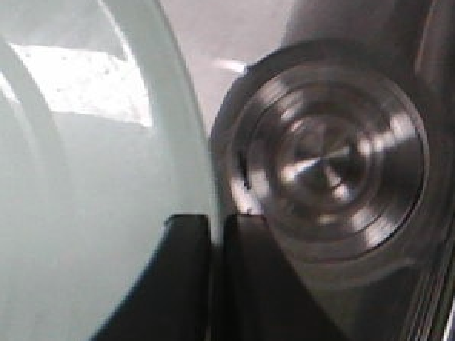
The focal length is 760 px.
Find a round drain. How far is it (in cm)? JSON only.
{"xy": [328, 143], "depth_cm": 44.0}
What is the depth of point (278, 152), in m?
0.446
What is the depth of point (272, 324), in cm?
8.5
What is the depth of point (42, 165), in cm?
15.9
